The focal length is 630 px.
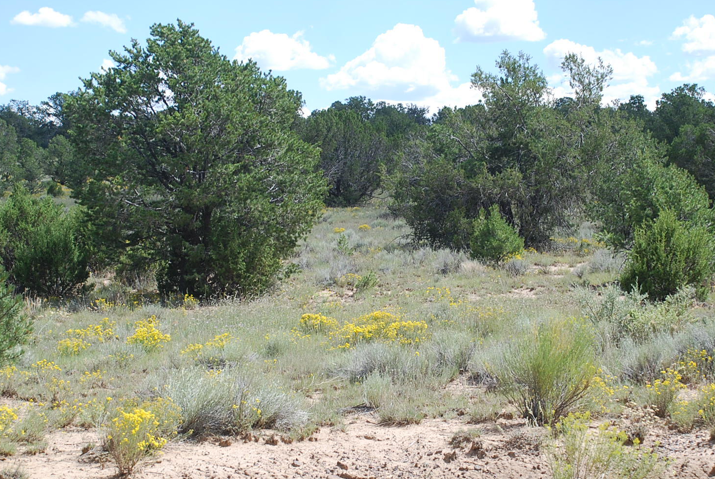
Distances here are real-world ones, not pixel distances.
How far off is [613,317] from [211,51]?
1010cm

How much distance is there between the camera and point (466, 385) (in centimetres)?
712

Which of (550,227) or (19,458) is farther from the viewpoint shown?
(550,227)

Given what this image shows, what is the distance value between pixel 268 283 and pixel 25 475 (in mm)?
9659

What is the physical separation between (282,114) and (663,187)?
8721 mm

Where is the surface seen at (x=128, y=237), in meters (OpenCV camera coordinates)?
(-4.77, -0.04, 13.65)

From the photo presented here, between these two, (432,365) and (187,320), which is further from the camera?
(187,320)

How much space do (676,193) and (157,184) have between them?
10959 millimetres

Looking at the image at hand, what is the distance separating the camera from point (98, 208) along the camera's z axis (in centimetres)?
1329

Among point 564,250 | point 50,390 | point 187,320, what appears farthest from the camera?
point 564,250

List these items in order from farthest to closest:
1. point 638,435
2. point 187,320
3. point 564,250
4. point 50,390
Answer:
1. point 564,250
2. point 187,320
3. point 50,390
4. point 638,435

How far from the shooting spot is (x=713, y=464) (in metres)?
4.47

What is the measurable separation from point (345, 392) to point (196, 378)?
1.57 m

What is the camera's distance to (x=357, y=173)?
130ft

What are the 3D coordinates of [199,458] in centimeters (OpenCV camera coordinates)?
(-126, 175, 510)

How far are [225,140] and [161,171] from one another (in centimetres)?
170

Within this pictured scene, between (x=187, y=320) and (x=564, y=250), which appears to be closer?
(x=187, y=320)

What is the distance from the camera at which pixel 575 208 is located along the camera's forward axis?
813 inches

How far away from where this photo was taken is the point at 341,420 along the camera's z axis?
6087 mm

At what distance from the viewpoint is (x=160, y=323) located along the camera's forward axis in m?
10.6

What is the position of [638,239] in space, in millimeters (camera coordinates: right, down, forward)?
(5205, 5, 11405)

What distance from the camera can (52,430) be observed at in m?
5.86

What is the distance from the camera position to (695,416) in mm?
5341
